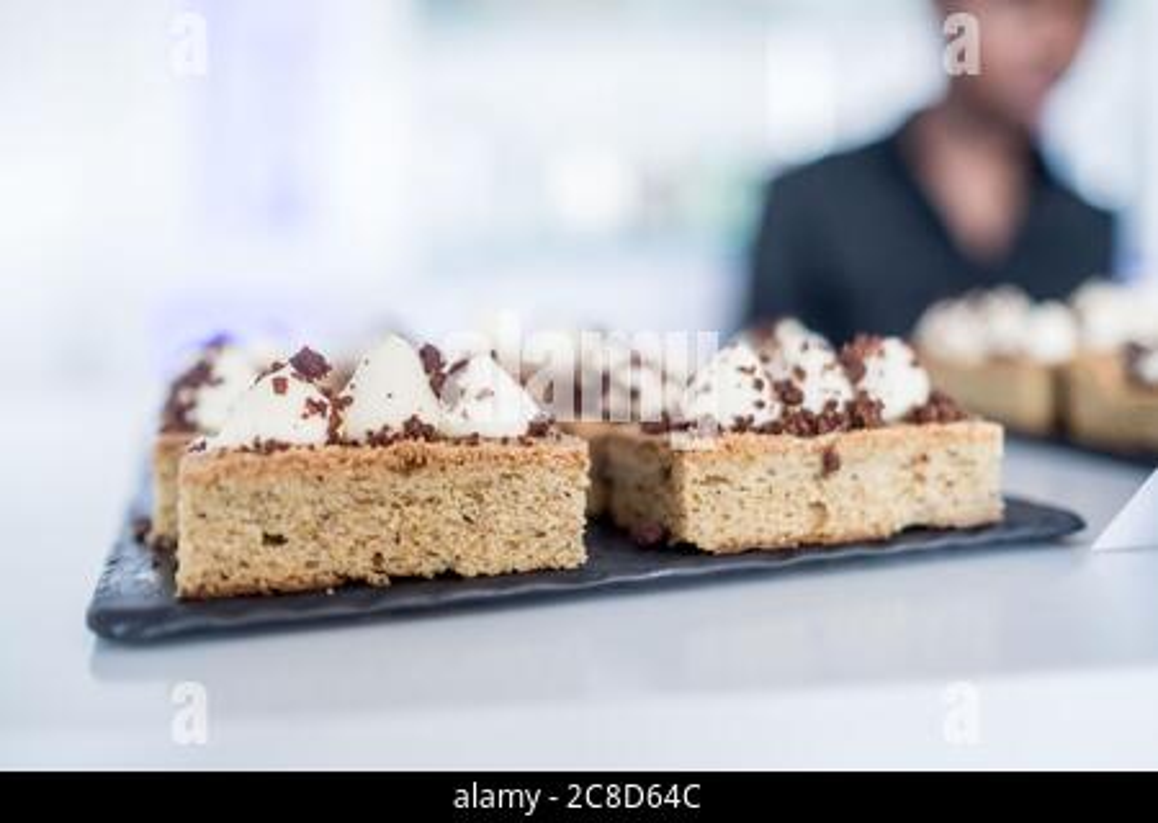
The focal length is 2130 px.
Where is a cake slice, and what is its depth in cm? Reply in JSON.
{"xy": [379, 482], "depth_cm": 49.6}
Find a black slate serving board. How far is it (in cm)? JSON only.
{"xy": [613, 564], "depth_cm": 51.1}
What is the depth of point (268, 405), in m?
0.494
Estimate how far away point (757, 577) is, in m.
0.518
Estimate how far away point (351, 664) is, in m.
0.457
